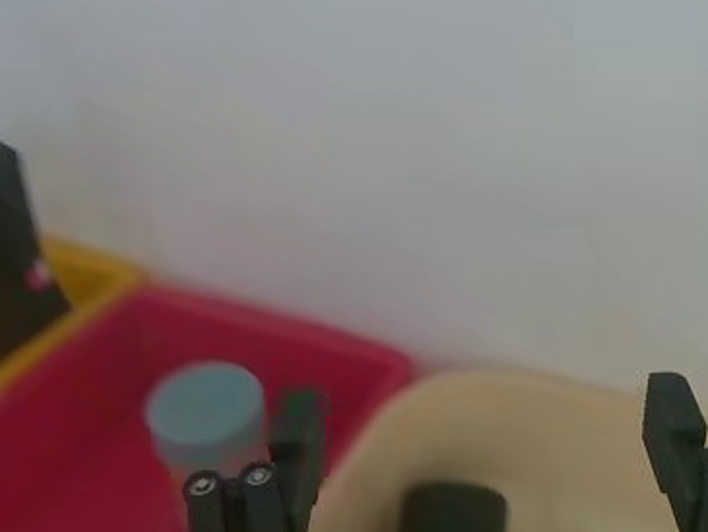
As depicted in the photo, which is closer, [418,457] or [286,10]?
[286,10]

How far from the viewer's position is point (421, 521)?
344mm

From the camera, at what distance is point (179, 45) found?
380mm

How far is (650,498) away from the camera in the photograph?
13.67 inches

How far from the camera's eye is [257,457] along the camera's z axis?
350 mm

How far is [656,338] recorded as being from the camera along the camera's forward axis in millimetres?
322

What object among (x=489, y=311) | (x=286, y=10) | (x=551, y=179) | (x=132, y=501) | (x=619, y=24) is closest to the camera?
(x=619, y=24)

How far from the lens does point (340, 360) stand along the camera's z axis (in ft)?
1.315

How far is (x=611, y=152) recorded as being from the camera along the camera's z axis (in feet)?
0.951

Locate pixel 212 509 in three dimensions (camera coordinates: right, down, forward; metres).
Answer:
(-0.026, 0.046, 0.148)

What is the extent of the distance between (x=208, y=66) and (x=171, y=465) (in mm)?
186

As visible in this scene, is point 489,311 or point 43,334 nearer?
point 489,311

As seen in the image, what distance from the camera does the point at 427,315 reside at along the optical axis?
38.8 centimetres

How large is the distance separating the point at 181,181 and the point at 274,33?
0.117m

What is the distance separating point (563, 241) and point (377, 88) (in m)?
0.105

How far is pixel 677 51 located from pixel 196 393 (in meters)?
0.246

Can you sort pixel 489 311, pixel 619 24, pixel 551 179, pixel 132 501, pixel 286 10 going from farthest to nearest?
pixel 132 501
pixel 489 311
pixel 286 10
pixel 551 179
pixel 619 24

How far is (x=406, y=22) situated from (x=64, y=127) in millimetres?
239

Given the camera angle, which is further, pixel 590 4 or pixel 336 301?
pixel 336 301

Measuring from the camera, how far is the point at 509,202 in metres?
0.328

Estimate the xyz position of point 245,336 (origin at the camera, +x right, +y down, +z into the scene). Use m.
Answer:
(-0.058, 0.038, 0.425)

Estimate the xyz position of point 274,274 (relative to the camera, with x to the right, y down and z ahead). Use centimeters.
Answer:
(-4.3, 0.5, 43.2)
